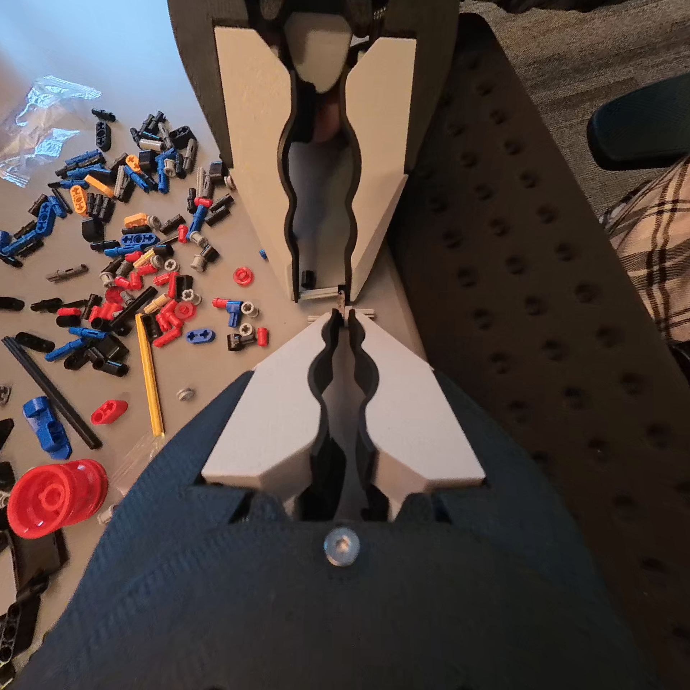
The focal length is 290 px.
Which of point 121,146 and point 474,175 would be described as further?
point 121,146

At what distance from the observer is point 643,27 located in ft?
3.43

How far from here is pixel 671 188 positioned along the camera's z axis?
15.9cm

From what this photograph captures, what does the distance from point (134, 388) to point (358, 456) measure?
5.84 inches

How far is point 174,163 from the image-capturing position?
191 mm

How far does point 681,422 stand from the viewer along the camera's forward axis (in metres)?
0.12

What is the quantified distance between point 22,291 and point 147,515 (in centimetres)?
22.1

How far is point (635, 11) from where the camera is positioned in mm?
1067

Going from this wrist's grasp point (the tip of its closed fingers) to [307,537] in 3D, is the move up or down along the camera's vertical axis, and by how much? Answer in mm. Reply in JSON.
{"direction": "down", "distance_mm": 49}

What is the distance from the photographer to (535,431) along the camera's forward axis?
12.1 cm

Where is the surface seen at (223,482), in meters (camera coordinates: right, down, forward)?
(-0.027, 0.030, 0.063)

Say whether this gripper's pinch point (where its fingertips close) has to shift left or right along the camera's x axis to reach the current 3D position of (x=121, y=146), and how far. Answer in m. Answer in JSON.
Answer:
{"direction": "left", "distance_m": 0.159}

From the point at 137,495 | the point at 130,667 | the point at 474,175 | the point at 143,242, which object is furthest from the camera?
the point at 143,242

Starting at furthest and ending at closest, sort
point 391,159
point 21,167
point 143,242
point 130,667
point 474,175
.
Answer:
point 21,167 → point 143,242 → point 474,175 → point 391,159 → point 130,667

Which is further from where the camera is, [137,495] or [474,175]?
[474,175]

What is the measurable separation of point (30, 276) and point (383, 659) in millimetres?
269

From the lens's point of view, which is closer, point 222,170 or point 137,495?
point 137,495

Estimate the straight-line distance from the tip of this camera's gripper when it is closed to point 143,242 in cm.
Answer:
13.9

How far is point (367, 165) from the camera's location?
11.8cm

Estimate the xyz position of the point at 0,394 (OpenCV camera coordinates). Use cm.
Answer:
(-19.7, 2.8, 16.5)

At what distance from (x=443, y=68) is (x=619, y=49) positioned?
1638 mm

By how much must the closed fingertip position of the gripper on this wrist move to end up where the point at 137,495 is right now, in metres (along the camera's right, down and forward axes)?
(-0.043, 0.047, -0.091)

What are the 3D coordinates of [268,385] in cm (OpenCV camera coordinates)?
(-2.3, 1.2, 8.9)

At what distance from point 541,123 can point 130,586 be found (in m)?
0.23

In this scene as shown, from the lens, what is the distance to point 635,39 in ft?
3.40

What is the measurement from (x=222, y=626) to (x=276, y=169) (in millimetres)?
135

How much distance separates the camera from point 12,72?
0.23 meters
